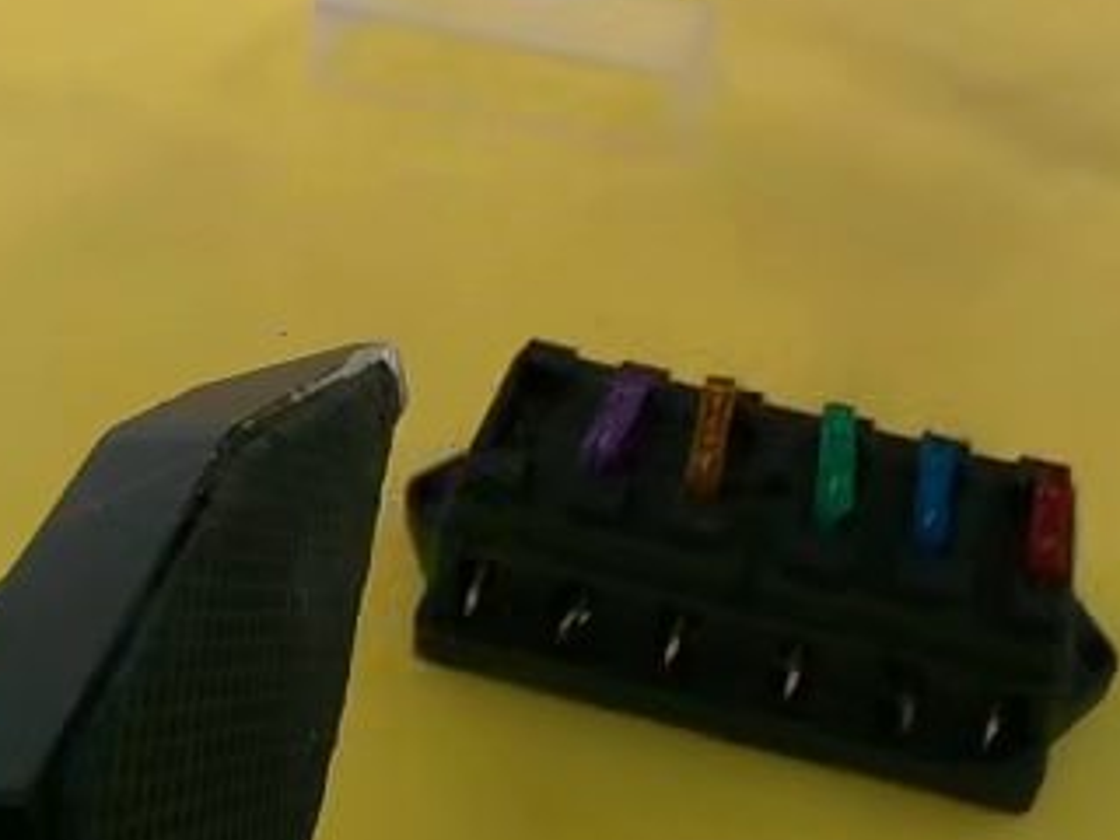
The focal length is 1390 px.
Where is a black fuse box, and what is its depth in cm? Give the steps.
Pixel: (722, 561)
Opposite edges: (419, 479), (1114, 658)
Span in pixels = √((1114 − 419)² + (658 − 479)²) = 718 px
Actual span ≈ 11.0 cm
Depth = focal length × actual span ÷ span in pixels = 1390 × 11.0 ÷ 718 = 21.3 cm
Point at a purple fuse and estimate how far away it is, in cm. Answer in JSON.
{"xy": [607, 446], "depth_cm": 20.4}
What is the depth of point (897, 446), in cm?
21.0
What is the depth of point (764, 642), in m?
0.20
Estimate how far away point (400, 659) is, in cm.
20.3
